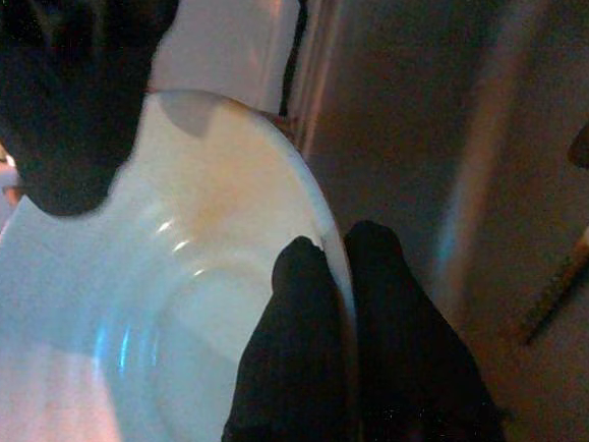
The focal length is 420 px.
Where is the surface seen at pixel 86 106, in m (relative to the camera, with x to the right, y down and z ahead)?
(-0.037, -0.021, 0.076)

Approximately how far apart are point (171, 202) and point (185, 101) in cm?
5.1

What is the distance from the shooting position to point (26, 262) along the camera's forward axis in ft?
0.57

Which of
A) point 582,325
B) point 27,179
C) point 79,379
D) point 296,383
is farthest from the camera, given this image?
point 582,325

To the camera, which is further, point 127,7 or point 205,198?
point 205,198

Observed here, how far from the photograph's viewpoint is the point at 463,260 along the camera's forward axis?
0.38 metres

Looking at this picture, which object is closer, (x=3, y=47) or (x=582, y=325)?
(x=3, y=47)

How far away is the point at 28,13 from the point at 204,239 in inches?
3.99

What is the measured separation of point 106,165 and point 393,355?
0.07 meters

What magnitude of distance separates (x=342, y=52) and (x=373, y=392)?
352 millimetres

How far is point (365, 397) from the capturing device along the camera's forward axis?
6.6 centimetres

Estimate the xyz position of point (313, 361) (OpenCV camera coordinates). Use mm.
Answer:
(3, 21, 62)

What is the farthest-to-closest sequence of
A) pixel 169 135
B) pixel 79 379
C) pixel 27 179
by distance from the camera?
pixel 79 379 > pixel 169 135 > pixel 27 179

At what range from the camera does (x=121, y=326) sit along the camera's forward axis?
0.18 metres

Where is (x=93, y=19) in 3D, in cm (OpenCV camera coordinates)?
(-3.3, -3.3, 6.9)

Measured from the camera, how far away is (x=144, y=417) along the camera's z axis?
6.50 inches

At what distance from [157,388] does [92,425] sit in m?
0.03

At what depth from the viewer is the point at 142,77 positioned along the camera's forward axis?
0.253 ft

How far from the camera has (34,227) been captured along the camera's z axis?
171mm

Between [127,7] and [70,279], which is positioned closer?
[127,7]

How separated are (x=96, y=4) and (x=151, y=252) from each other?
0.391ft

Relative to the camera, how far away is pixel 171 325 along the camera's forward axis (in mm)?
170

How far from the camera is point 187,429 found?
154 mm
